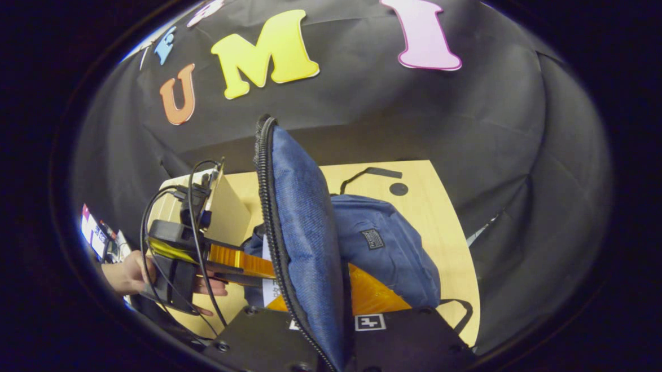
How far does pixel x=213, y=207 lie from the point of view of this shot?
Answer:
Approximately 374 millimeters.
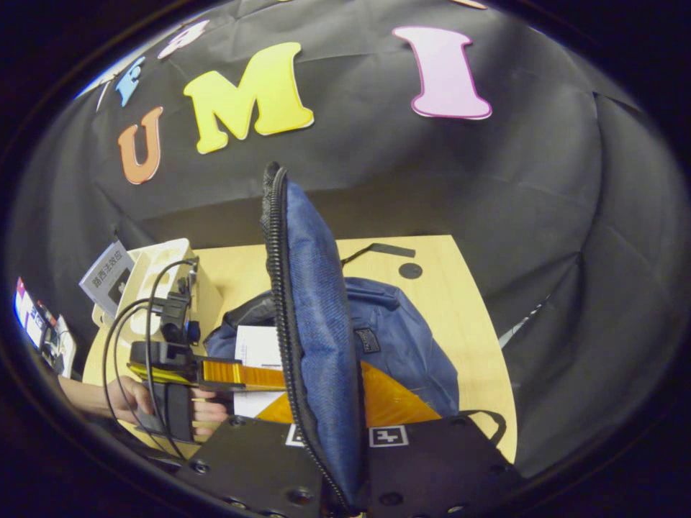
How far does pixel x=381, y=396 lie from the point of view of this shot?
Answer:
Approximately 92 millimeters.
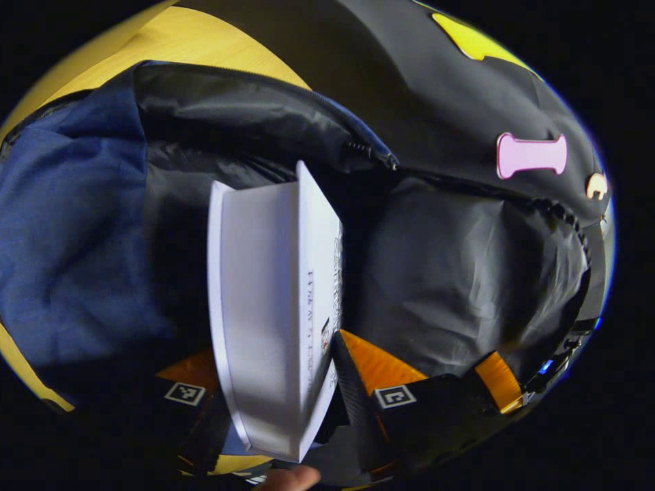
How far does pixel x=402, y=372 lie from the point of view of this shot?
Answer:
Approximately 83 millimeters.
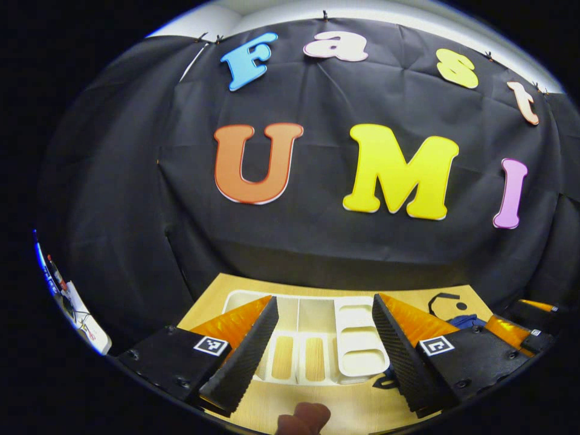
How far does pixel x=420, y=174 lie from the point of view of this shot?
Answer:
Approximately 445 millimeters.
